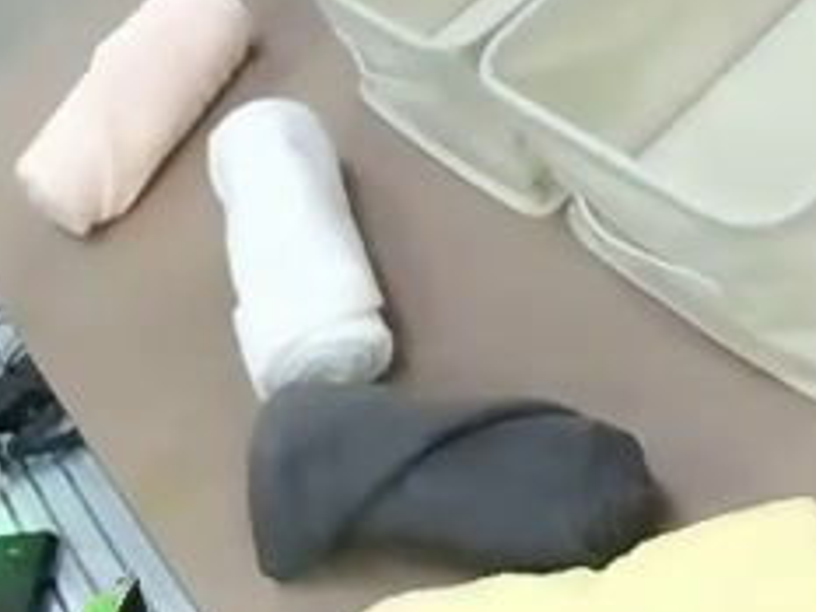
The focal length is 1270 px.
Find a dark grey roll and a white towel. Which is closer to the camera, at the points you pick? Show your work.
Dark grey roll: at (502, 487), depth: about 58.1 cm
White towel: at (309, 302), depth: about 69.9 cm
Comparison: 58.1 < 69.9
Closer: dark grey roll
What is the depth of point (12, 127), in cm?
109.2
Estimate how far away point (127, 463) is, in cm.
78.1
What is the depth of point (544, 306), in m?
0.722
